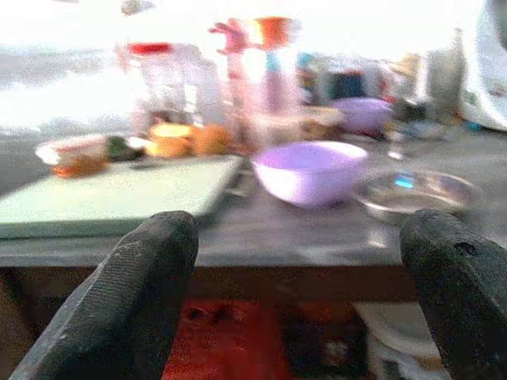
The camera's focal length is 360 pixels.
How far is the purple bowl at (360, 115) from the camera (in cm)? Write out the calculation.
Actual span ≈ 9.6 cm
Edges: (344, 115), (390, 115)
Apparent span = 390 - 344 = 46 px
Depth = focal length × actual span / apparent span = 360 × 9.6 / 46 = 75.1 cm
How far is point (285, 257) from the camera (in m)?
0.353
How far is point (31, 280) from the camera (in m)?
0.401
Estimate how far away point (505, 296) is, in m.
0.061
